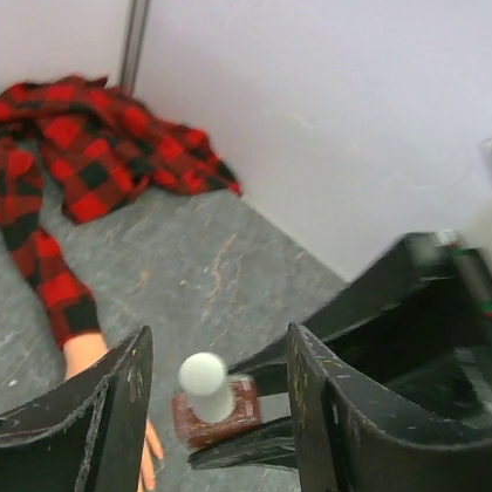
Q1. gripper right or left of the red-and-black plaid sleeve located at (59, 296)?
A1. right

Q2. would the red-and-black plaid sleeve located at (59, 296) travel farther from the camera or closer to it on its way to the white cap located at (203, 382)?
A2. closer

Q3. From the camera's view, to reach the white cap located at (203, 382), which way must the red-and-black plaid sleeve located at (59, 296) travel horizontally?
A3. right

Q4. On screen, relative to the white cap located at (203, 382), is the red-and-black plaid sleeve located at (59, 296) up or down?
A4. up

